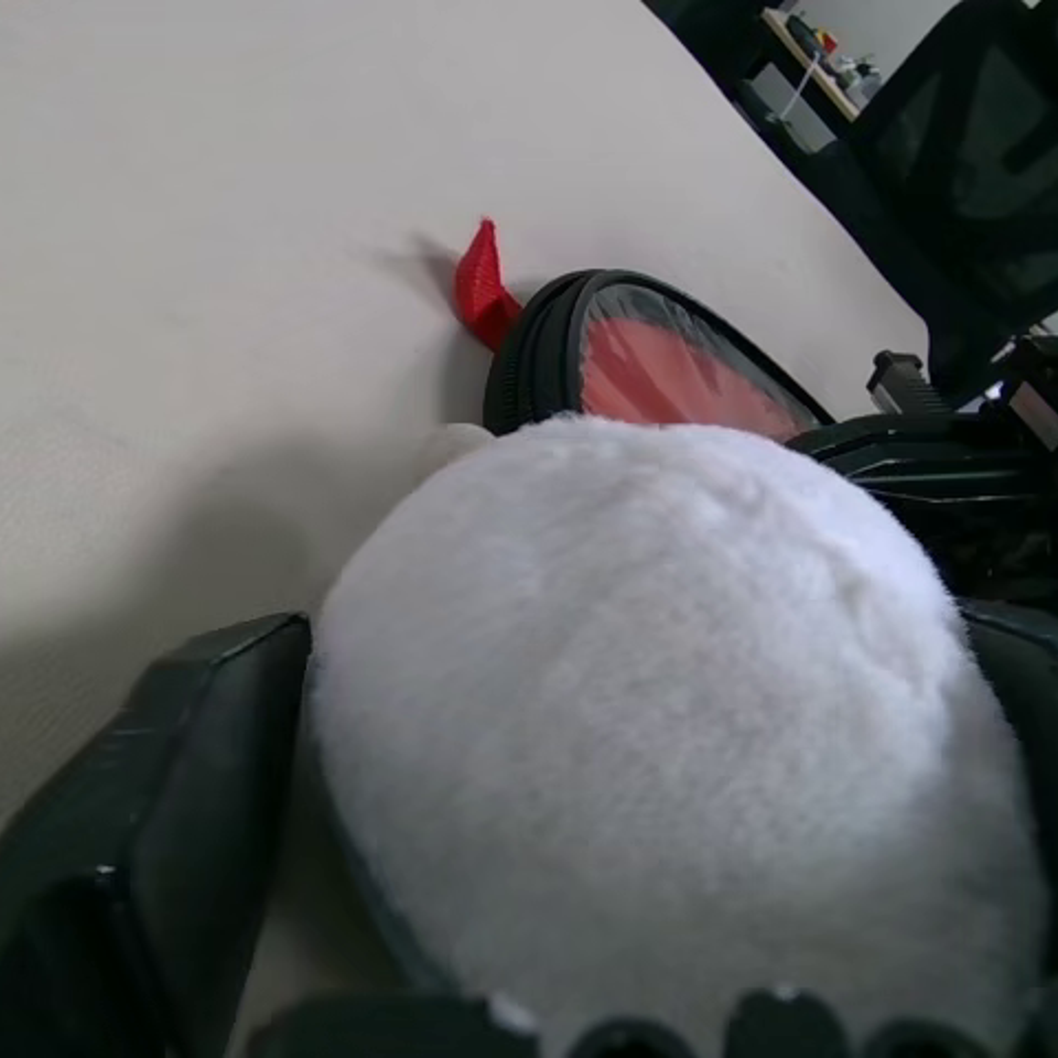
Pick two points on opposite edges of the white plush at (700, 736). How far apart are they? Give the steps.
Physical span ≈ 6.6 cm
Edge pixels: (314, 736), (1015, 736)
Span in the image = 1015 − 314 = 701 px
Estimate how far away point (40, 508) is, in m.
0.103
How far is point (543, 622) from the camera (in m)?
0.076
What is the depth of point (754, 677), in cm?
7.2
